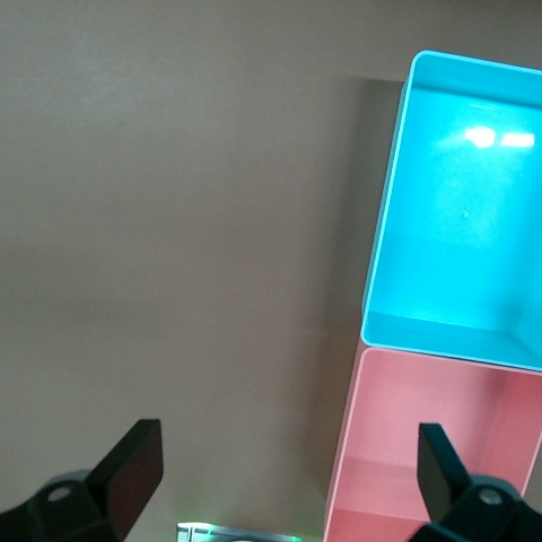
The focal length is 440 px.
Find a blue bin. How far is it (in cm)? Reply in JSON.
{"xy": [506, 157], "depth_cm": 55.8}
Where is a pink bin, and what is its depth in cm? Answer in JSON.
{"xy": [491, 409], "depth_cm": 63.1}
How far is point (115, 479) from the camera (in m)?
0.116
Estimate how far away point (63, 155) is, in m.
0.554
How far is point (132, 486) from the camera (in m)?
0.127
